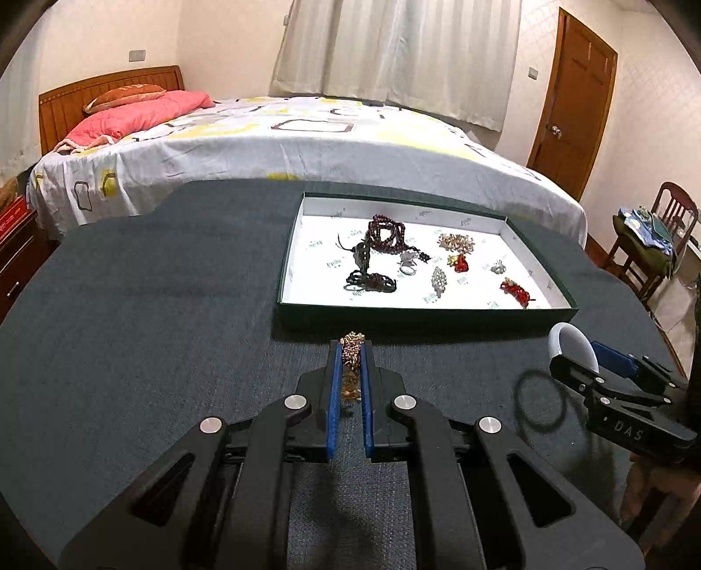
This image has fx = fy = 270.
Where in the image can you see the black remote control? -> There isn't a black remote control in this view.
Determine whether the bed at (306, 138) is positioned at a distance of less than 70 cm from the camera. Write 1 for yes and 0 for no. -> 1
How far away does the spot at (295, 380) sit from the point where this was shot? Round it. Answer in a sentence. -> The spot at (295, 380) appears at a camera distance of 19 cm.
